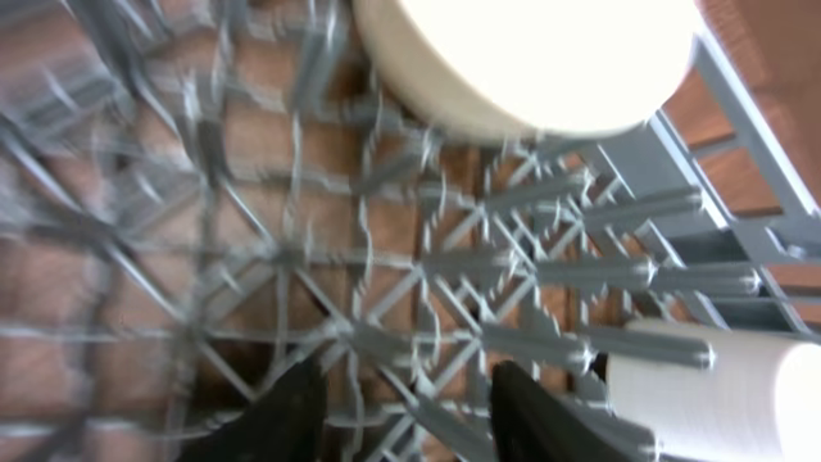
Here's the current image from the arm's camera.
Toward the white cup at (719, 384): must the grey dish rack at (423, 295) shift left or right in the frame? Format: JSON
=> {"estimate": "right"}
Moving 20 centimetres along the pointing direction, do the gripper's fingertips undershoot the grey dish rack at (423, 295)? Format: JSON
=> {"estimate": false}
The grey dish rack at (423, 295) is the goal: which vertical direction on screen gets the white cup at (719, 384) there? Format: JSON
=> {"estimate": "up"}
